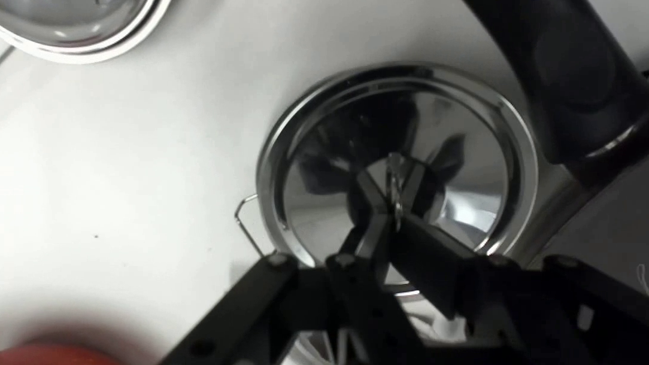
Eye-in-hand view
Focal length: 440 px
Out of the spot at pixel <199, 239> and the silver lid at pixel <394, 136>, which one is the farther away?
spot at pixel <199, 239>

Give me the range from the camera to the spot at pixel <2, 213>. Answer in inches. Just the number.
9.9

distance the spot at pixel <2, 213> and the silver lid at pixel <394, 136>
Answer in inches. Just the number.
9.0

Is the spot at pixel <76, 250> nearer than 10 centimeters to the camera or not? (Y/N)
N

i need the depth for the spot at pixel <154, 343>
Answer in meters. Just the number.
0.286

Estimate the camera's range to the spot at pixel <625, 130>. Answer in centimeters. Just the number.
15.1

